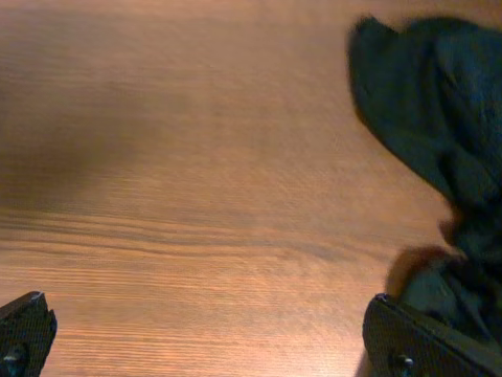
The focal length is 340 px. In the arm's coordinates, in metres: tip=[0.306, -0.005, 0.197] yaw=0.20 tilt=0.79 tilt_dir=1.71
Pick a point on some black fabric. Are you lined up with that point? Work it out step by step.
Black fabric: at (448, 74)
Spot straight below the gripper: (192, 314)
Error right in the picture ≈ 0.269 m
Error up in the picture ≈ 0.243 m
Picture right, in the arm's axes = (cos(yaw), sin(yaw)) = (cos(0.20), sin(0.20)) = (0.980, 0.199)
Picture up, in the arm's axes = (-sin(yaw), cos(yaw)) = (-0.199, 0.980)
Move = error right · picture right + error up · picture up = 0.269 · (0.980, 0.199) + 0.243 · (-0.199, 0.980) = (0.215, 0.292) m
Goal = tip + move = (0.306, -0.005) + (0.215, 0.292) = (0.521, 0.287) m
Length of the move = √(0.215² + 0.292²) = 0.363 m
Lined up (within 0.02 m)? 0.363 ≥ 0.02, so no
